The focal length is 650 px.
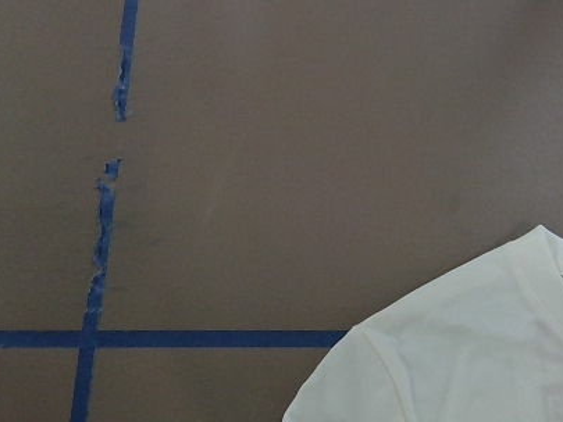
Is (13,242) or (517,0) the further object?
(517,0)

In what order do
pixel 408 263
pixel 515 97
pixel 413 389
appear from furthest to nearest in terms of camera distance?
pixel 515 97 → pixel 408 263 → pixel 413 389

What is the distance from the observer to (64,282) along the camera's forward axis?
0.404 metres

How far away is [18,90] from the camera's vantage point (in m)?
0.453

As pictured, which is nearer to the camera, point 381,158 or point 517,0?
point 381,158

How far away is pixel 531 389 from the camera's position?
36.5 cm

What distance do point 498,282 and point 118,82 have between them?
284 millimetres

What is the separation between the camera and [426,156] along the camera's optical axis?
0.423m

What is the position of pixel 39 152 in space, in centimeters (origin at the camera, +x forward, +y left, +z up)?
(43.7, 15.8, 3.9)

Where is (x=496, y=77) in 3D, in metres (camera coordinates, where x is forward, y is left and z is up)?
(0.440, -0.149, 0.093)

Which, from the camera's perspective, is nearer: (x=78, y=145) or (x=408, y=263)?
(x=408, y=263)

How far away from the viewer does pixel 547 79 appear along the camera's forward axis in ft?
1.437

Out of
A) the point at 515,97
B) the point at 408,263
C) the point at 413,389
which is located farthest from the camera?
the point at 515,97

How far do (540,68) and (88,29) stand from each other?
0.319 metres

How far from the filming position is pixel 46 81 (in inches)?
17.90

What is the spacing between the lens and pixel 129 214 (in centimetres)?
41.8

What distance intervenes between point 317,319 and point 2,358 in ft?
0.610

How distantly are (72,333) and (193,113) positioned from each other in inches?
6.33

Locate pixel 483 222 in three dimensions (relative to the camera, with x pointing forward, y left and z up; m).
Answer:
(0.405, -0.129, -0.008)

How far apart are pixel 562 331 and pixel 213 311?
20.9 centimetres

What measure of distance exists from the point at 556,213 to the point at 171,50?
11.14 inches

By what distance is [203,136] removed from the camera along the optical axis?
1.428 ft

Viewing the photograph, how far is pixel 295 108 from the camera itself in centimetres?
43.9
